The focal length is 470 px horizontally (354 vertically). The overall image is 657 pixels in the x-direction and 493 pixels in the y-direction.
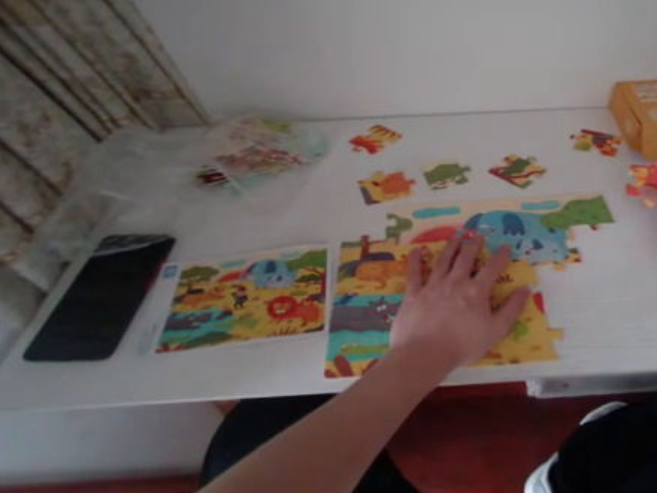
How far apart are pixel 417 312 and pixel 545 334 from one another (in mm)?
123

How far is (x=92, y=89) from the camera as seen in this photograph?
58.8 cm

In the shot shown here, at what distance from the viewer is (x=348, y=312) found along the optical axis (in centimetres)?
51.1

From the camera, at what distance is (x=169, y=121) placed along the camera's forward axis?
71.3 centimetres

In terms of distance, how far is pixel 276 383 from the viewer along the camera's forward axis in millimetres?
493

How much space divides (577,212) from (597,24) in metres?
0.492

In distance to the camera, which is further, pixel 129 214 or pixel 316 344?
pixel 129 214

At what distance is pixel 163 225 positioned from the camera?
62.8cm

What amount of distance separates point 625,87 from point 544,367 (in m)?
0.471

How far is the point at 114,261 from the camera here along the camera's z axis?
61.0cm

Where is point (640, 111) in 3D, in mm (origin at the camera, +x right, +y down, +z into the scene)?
(385, -212, 479)

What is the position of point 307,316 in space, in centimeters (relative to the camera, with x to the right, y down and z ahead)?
(-1.4, 8.7, 52.1)

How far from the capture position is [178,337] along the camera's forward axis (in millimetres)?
552

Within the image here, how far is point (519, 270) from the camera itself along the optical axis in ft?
1.561

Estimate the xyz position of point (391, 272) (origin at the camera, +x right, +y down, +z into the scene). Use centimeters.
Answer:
(6.9, 3.7, 52.2)

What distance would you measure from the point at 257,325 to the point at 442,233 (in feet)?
0.710

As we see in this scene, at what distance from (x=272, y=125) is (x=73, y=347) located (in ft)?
1.227

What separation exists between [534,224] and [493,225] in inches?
1.86

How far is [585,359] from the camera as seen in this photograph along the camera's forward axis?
0.419 metres
